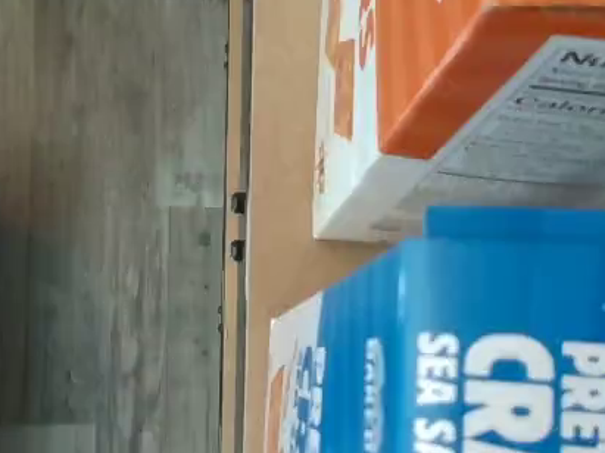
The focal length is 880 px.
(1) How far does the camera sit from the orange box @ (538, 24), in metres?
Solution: 0.121
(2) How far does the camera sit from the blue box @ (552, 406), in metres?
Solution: 0.103
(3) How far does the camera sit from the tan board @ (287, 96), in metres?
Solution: 0.330
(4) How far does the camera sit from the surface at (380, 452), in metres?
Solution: 0.114
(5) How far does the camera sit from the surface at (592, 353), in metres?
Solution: 0.104
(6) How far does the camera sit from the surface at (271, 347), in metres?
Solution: 0.300
